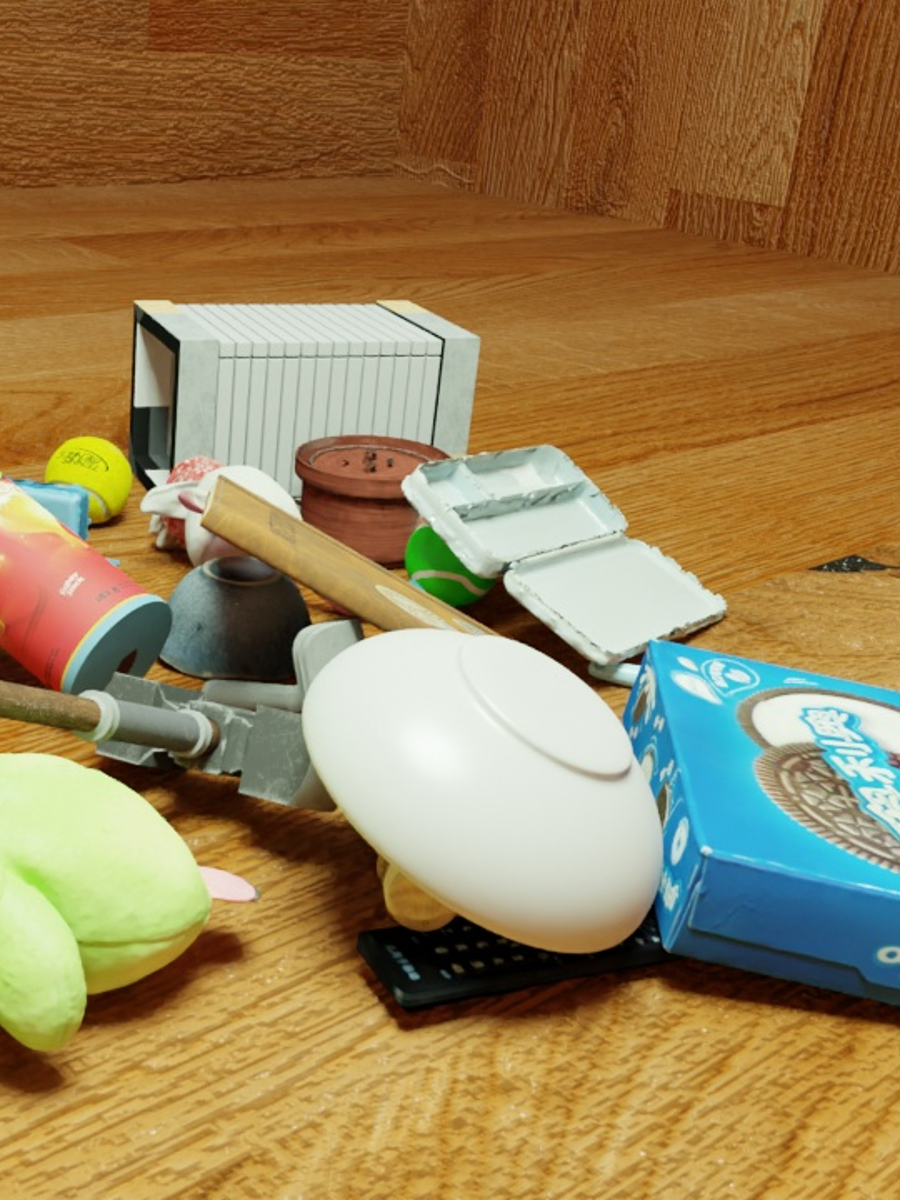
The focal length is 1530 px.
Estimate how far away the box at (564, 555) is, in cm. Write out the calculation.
Endpoints: (432, 461), (640, 653)
Actual size ≈ 19.2 cm
Size in the image = √((640 − 432)² + (653 − 461)²) = 283 px
Distance = focal length × actual size / size in the image = 1530 × 19.2 / 283 = 103.8 cm
